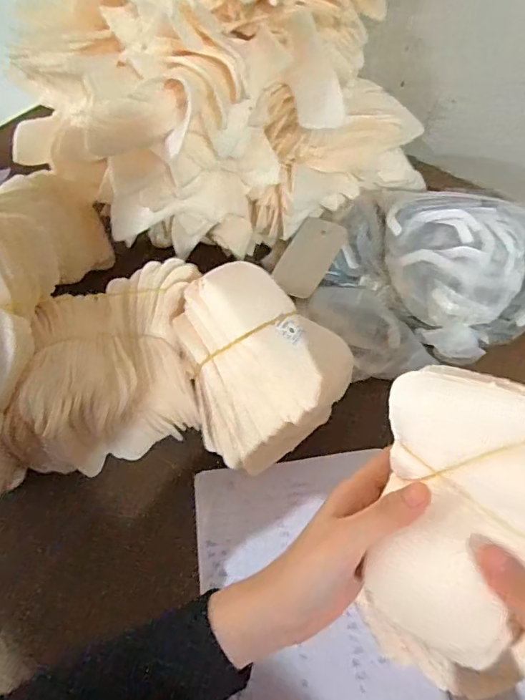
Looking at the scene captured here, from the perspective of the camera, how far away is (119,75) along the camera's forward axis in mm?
415

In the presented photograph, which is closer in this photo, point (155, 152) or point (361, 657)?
point (361, 657)

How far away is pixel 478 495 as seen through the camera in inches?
10.32

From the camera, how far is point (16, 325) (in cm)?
37.4

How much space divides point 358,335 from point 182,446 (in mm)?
202

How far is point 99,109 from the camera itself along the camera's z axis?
1.323 feet

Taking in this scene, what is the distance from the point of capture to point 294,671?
0.362 metres

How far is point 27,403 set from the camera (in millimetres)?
364

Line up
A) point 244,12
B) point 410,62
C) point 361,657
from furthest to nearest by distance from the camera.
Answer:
point 410,62 > point 244,12 > point 361,657

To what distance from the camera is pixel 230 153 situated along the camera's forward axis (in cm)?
43.7

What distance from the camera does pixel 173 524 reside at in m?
0.447

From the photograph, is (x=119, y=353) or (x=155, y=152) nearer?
(x=119, y=353)

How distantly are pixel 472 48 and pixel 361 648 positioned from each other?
606 millimetres

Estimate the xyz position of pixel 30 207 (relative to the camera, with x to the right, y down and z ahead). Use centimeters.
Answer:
(-20.5, -12.6, 43.7)

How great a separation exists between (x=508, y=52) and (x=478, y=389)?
45.0 cm

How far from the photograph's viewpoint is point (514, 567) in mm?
246

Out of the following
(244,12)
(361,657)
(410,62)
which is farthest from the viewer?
(410,62)

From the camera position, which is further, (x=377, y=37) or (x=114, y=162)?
(x=377, y=37)

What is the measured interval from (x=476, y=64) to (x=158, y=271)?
43.7 centimetres

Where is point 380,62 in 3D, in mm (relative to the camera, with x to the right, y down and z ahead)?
(147, -357, 614)

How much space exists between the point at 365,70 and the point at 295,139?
220 mm

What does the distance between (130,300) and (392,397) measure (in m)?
0.243

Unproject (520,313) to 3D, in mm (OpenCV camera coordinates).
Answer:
(262, -37, 501)
